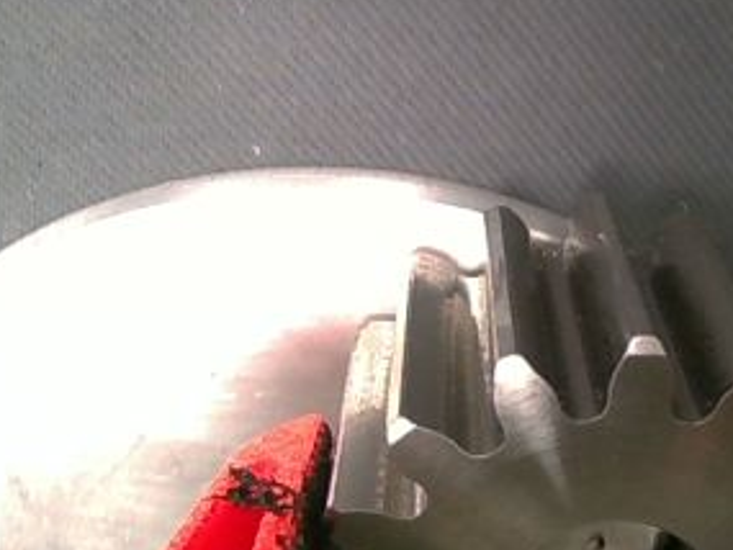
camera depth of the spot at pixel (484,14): 10.3 centimeters.
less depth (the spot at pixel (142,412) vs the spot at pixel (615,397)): The spot at pixel (615,397).
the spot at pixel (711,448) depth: 7.5 centimeters.
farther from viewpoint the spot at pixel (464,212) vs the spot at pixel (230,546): The spot at pixel (464,212).
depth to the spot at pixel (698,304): 8.2 centimeters.
